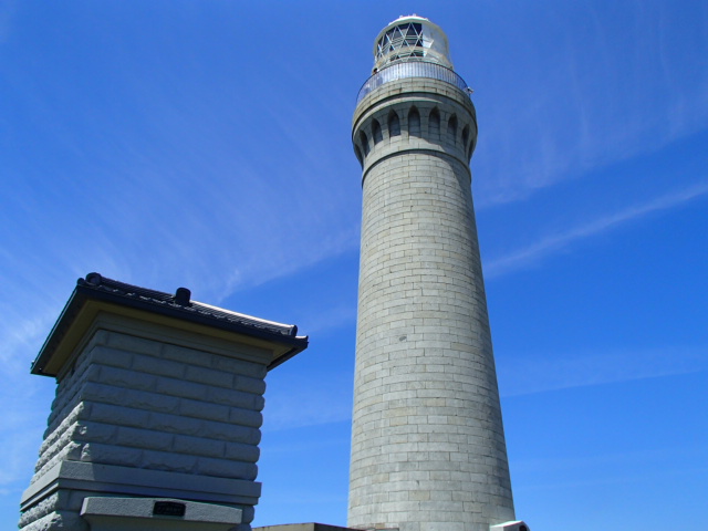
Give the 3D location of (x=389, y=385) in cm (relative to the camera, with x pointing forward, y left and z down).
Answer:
(1692, -114, 382)

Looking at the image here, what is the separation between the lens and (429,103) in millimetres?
21391

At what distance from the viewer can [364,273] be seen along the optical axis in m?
19.9

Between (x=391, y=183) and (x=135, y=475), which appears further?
(x=391, y=183)

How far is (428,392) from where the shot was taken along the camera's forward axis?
54.0 feet

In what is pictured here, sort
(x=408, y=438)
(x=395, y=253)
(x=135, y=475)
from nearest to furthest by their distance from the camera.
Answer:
(x=135, y=475) < (x=408, y=438) < (x=395, y=253)

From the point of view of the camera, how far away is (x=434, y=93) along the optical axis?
2156 centimetres

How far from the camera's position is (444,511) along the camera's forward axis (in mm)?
14836

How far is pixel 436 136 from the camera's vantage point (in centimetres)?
2127

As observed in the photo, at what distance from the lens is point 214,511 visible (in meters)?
8.30

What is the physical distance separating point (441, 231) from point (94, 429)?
1390 cm

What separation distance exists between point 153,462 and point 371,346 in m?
10.6

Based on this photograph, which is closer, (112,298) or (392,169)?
(112,298)

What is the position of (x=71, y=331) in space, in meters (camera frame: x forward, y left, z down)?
(9.30, 4.94, 1.15)

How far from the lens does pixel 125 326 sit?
28.4 feet

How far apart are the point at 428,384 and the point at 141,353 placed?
10.0m

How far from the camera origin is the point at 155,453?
8.26m

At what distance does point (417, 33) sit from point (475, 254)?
13.1 meters

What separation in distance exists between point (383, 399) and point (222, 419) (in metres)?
8.55

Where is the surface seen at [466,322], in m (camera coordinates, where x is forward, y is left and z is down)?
(17.92, -3.78, 1.92)

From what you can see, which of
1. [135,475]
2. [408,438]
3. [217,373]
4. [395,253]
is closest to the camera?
[135,475]

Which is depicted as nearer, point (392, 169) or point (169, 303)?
point (169, 303)

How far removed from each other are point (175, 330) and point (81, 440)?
2214 mm
